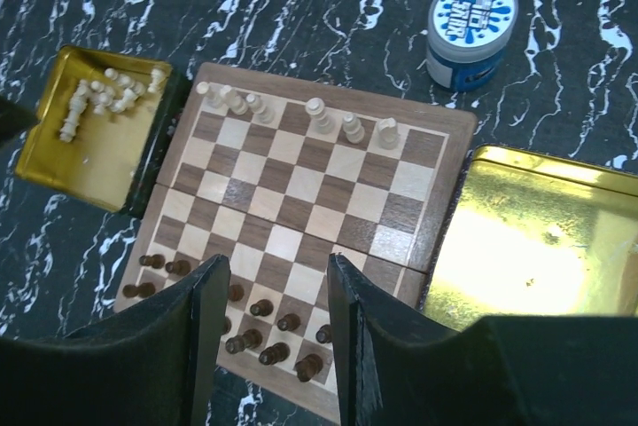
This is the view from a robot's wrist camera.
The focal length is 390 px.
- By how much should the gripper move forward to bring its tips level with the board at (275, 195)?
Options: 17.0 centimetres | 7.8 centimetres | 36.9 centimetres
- 17.0 centimetres
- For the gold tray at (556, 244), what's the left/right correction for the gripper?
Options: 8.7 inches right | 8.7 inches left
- 8.7 inches right
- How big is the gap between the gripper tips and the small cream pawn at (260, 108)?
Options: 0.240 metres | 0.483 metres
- 0.240 metres
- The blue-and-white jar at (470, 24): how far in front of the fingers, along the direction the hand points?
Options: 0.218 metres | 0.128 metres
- 0.218 metres
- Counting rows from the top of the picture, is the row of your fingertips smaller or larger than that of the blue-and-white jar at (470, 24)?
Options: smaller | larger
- larger
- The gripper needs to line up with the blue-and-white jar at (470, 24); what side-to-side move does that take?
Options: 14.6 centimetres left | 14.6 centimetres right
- 14.6 centimetres right
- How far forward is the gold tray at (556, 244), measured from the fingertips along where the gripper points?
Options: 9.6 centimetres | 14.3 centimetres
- 9.6 centimetres
